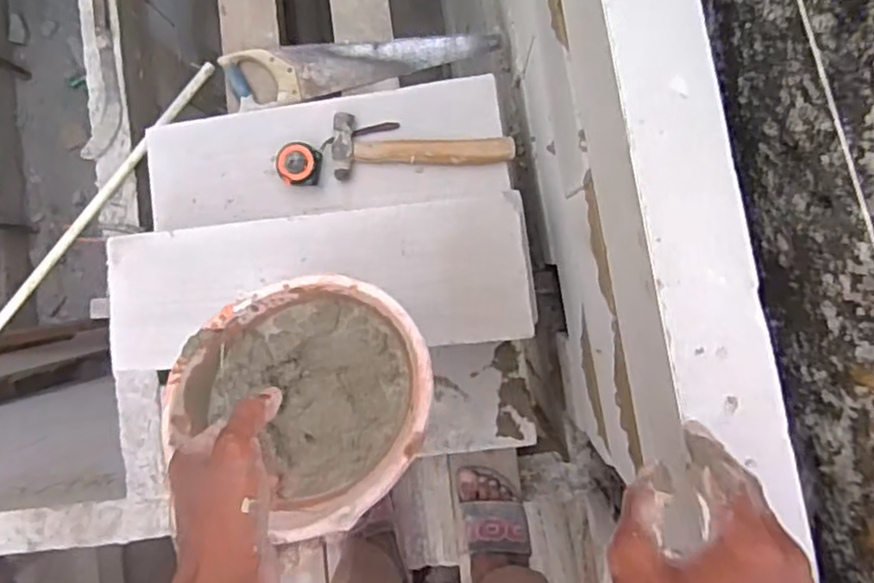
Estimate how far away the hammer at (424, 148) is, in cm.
108.4
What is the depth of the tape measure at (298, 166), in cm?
110.4
